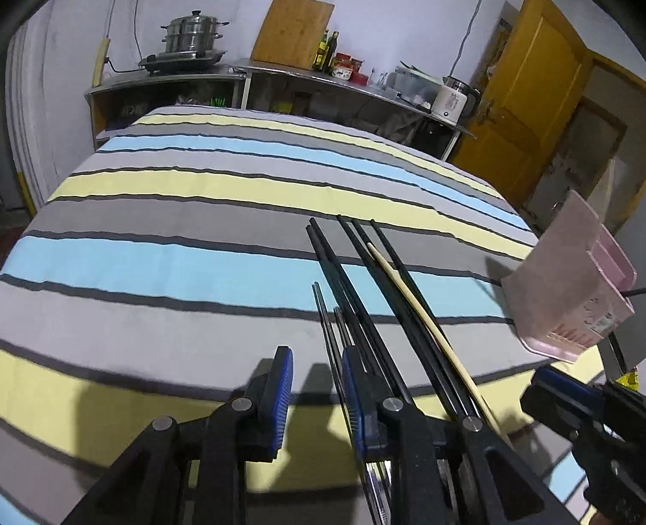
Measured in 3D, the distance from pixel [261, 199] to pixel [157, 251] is 10.1 cm.
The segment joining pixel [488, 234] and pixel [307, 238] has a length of 27.5 cm.
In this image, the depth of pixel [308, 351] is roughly 14.2 cm.
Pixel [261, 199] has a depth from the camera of 22.4 cm.
